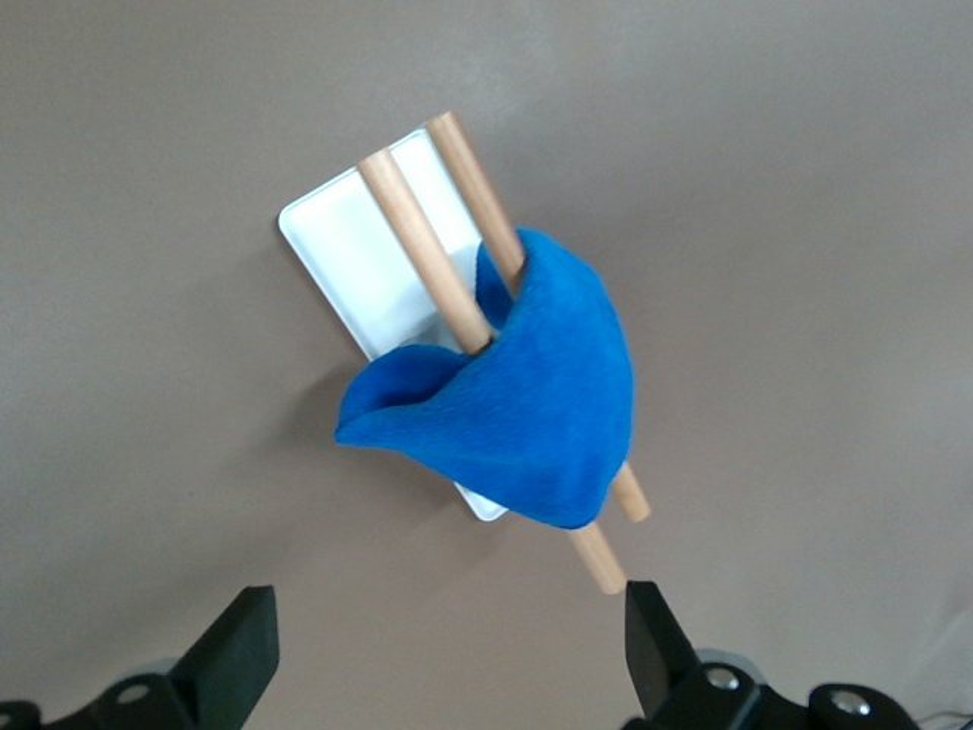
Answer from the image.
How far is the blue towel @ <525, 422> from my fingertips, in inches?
The blue towel @ <525, 422> is 3.8 in away.
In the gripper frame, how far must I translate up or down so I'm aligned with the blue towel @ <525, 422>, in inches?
Move the gripper 1.3 in up.
